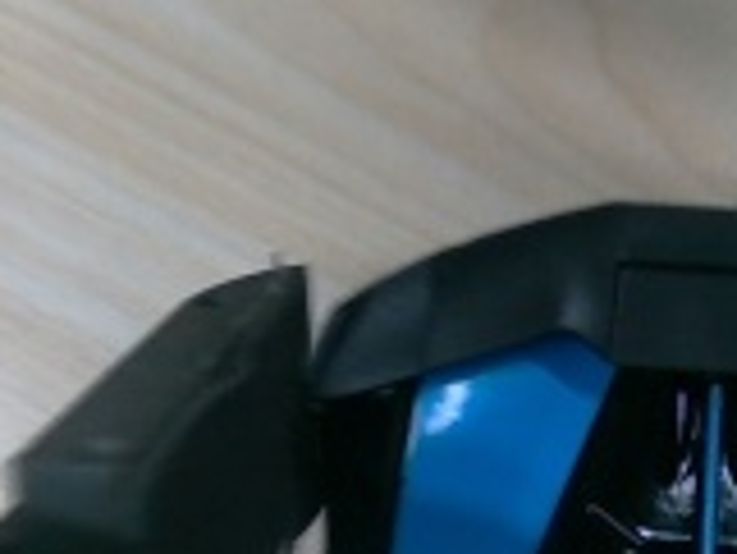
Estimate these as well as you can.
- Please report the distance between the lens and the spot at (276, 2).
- Looks like 0.141 meters.
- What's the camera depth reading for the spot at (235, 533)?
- The camera is 0.075 meters from the spot at (235, 533).
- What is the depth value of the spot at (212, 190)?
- Maybe 0.137 meters.
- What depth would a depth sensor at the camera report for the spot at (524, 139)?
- The camera is 0.127 meters from the spot at (524, 139).
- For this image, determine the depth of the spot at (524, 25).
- Around 0.130 meters.
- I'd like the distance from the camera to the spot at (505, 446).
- It's 0.075 meters away.
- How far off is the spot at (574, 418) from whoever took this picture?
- I'd estimate 0.074 meters.
